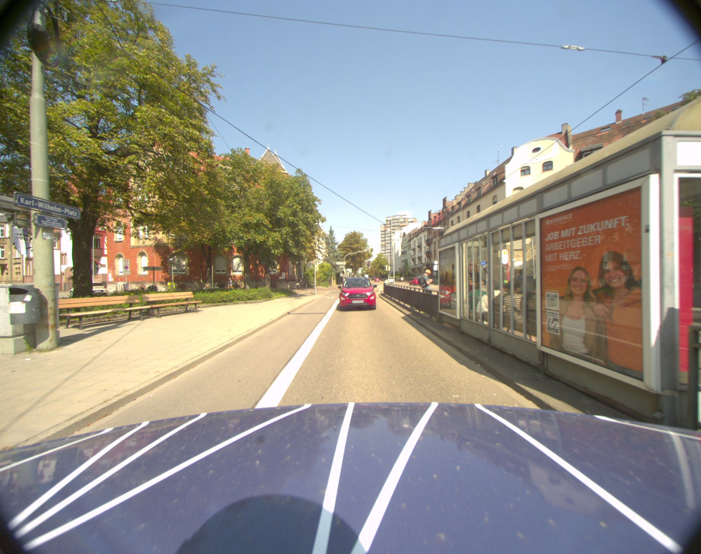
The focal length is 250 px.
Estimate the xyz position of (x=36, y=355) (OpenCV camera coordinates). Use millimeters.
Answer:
(-6098, 1461, 4759)

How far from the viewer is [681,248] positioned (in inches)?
86.5

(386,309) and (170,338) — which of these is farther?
(386,309)

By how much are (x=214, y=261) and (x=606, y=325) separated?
113ft

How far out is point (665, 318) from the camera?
202 centimetres

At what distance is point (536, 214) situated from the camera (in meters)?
3.43

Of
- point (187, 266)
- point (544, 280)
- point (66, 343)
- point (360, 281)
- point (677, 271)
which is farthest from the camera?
point (187, 266)

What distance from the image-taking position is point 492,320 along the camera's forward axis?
459cm

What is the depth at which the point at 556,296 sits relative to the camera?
3.02 meters

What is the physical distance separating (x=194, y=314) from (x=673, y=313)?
1269cm

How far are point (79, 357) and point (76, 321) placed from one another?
2428 millimetres

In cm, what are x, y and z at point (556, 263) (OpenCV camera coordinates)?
(250, -19, 301)

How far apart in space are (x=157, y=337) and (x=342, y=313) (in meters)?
6.77

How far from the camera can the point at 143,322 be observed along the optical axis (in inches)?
344

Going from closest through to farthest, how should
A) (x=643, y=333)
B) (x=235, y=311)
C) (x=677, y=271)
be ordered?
(x=677, y=271) < (x=643, y=333) < (x=235, y=311)

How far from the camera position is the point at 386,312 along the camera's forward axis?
11.5 metres

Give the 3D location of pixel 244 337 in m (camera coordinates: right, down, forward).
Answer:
(-3.04, 1.64, 6.97)

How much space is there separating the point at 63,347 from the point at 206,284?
26728mm

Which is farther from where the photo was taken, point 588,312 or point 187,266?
point 187,266

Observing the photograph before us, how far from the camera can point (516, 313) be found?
14.1 ft

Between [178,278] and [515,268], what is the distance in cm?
3257

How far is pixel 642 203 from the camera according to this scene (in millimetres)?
2095

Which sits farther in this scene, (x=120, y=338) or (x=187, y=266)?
(x=187, y=266)
